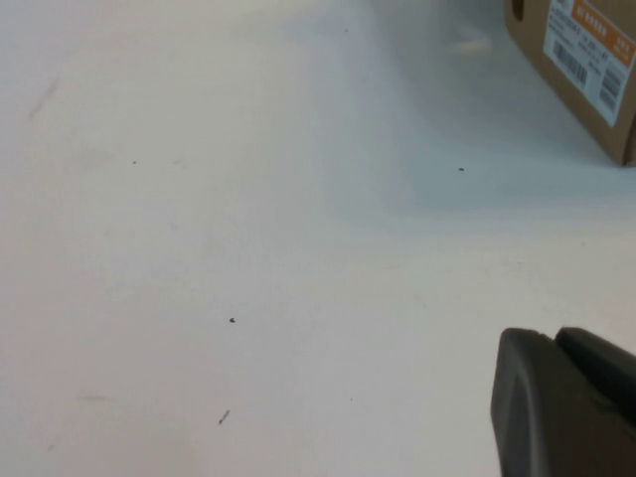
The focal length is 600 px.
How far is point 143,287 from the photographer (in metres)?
0.30

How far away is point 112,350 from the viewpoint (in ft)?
0.90

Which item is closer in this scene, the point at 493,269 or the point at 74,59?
the point at 493,269

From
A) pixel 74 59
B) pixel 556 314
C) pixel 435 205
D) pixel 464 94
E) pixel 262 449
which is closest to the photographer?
pixel 262 449

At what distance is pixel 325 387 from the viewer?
0.25 m

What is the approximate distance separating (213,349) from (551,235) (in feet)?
0.60

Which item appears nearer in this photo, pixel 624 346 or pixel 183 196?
pixel 624 346

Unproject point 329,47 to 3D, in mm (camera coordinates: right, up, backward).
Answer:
(12, 169, -499)

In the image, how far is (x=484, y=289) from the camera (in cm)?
29.0

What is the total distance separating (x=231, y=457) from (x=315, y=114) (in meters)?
0.26

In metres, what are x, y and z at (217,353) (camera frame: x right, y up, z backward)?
(-0.044, -0.045, -0.270)

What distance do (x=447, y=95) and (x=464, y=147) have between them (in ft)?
0.22

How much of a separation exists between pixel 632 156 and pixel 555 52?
0.10m

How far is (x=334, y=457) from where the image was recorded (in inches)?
9.05

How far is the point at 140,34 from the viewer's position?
53.5cm

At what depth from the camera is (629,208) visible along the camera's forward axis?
32.8cm

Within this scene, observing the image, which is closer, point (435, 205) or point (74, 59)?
point (435, 205)

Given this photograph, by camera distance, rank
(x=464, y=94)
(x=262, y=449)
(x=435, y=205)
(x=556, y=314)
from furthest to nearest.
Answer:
(x=464, y=94), (x=435, y=205), (x=556, y=314), (x=262, y=449)

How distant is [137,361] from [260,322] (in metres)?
0.06

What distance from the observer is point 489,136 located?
0.39 metres

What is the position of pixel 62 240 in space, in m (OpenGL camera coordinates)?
(-0.138, 0.006, -0.332)

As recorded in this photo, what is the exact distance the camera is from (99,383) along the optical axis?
0.858 ft

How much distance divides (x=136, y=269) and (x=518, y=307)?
0.19m
